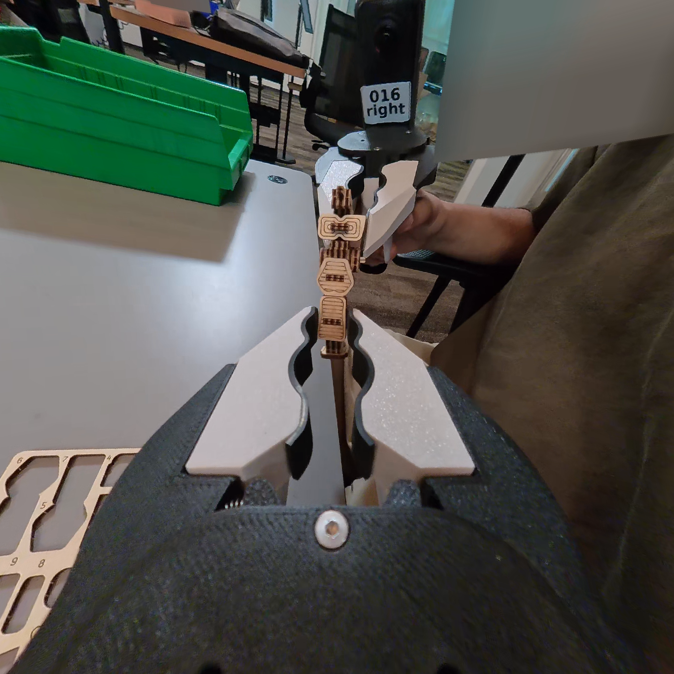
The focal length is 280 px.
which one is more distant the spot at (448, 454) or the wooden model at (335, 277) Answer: the wooden model at (335, 277)
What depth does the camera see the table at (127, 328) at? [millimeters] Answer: around 216 mm
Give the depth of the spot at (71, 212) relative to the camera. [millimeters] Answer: around 296 mm
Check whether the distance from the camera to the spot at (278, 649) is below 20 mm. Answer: no
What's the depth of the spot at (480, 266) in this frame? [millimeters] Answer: around 380 mm
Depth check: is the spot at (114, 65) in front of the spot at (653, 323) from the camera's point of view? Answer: no
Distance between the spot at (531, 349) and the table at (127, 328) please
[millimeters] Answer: around 313 mm
